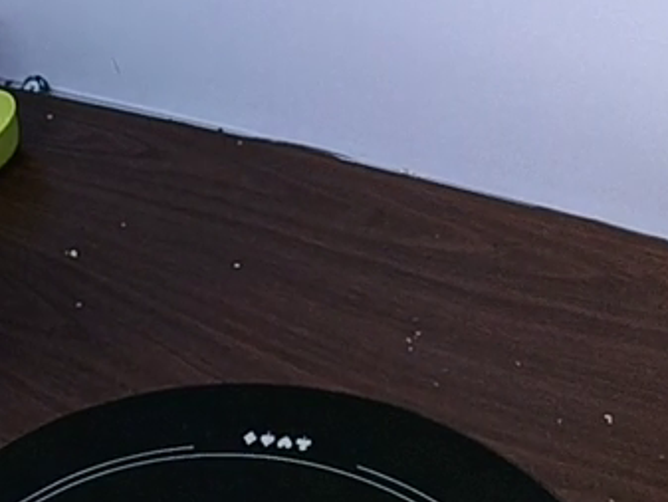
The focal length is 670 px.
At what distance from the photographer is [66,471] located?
15.08 inches

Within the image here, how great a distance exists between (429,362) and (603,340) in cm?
12.0

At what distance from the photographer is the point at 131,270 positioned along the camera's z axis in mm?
496

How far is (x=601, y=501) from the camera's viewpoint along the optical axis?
0.353 meters

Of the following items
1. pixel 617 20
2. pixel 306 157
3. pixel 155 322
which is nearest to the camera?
pixel 617 20

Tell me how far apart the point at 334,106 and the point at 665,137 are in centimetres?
26.4

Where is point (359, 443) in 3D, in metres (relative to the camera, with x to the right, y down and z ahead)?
(0.017, 0.114, 0.390)

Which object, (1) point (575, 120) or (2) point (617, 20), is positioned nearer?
(2) point (617, 20)

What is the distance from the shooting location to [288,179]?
55.2 cm

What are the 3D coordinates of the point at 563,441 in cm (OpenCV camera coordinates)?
(13.9, 11.4, 38.1)

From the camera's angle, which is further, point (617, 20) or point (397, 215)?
point (397, 215)

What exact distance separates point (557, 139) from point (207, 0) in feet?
0.989

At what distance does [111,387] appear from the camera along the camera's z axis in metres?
0.426

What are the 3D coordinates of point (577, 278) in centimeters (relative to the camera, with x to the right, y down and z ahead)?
(17.4, 2.1, 46.2)

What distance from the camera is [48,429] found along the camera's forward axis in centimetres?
40.4

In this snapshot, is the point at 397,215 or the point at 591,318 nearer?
the point at 591,318

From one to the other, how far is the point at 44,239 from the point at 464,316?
0.342 meters

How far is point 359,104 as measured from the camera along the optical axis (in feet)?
1.748

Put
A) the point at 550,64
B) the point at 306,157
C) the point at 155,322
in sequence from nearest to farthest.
the point at 550,64 → the point at 155,322 → the point at 306,157

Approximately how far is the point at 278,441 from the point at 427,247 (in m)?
0.183

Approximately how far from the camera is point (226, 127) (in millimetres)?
610

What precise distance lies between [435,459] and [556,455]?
0.240 feet

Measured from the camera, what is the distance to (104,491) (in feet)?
1.227
